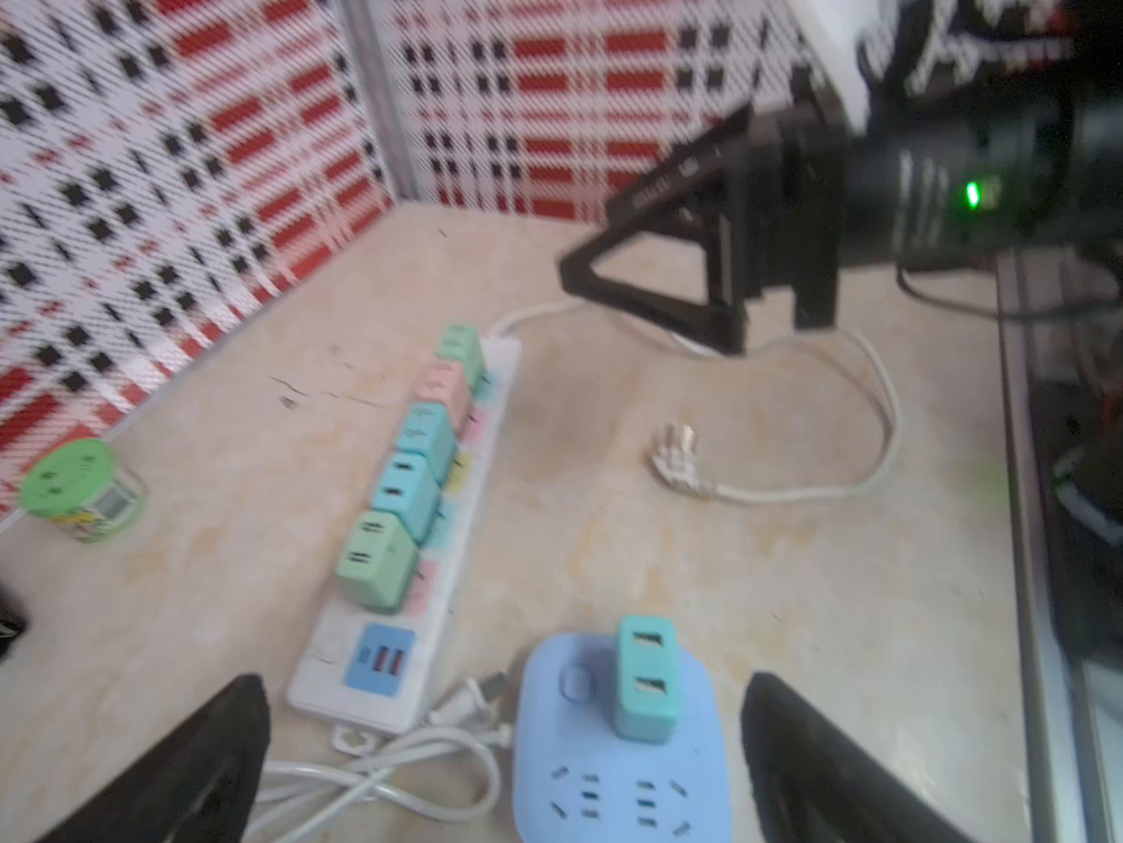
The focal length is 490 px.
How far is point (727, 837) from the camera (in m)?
0.209
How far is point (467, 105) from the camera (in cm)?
65.8
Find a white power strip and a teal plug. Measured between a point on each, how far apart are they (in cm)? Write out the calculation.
White power strip: pixel (361, 682), depth ≈ 27.0 cm
Teal plug: pixel (649, 655), depth ≈ 21.7 cm
Offset in the image plane ≈ 14.9 cm
Depth offset = 27.0 − 21.7 = 5.3 cm
Distance = √(offset in the image plane² + depth offset²) = √(14.9² + 5.3²) = 15.8 cm
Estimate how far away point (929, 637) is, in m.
0.268
